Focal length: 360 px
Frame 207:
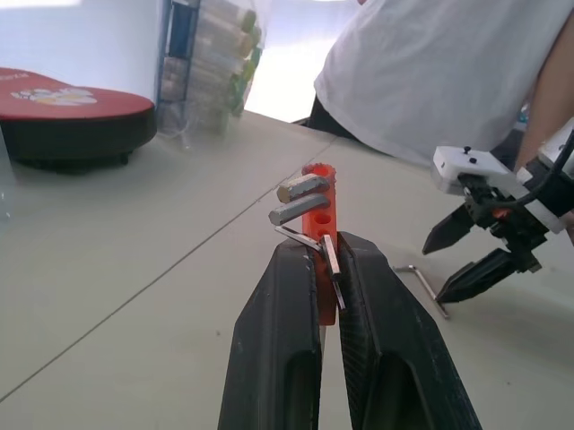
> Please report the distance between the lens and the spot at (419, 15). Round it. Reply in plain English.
Close to 24 inches.
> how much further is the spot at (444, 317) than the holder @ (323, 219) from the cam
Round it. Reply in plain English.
9 inches farther.
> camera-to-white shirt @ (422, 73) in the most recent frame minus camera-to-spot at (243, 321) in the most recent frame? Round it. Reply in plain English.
The white shirt @ (422, 73) in the most recent frame is farther by 22 inches.
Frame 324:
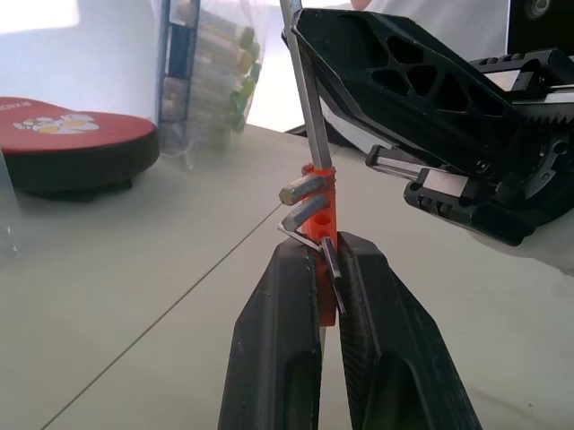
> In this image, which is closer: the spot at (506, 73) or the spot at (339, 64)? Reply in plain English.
That's the spot at (339, 64).
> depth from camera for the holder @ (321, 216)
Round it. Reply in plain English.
Its depth is about 4 inches.
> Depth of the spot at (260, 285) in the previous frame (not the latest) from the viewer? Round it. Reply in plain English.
Depth: 3 inches.
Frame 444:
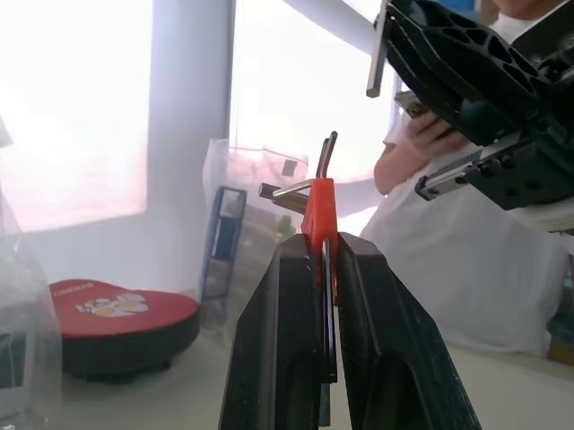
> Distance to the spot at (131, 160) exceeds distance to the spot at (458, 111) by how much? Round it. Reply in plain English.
27 inches behind.
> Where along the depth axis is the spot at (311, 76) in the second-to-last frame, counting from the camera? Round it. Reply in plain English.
Maybe 3 inches.
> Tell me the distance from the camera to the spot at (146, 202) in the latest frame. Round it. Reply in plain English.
It's roughly 34 inches from the lens.
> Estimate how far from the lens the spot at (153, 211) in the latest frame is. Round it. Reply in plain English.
The depth is 35 inches.
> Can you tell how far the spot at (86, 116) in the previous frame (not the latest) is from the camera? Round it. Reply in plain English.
Depth: 19 inches.
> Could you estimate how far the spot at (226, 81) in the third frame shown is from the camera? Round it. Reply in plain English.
It's roughly 40 inches from the lens.
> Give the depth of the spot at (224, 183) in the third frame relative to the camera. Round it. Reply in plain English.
Depth: 25 inches.
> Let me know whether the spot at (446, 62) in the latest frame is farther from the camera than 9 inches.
nope
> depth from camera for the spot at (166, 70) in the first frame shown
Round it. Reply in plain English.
The spot at (166, 70) in the first frame shown sits about 21 inches away.
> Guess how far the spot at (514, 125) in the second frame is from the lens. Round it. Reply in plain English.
The camera is 4 inches from the spot at (514, 125) in the second frame.
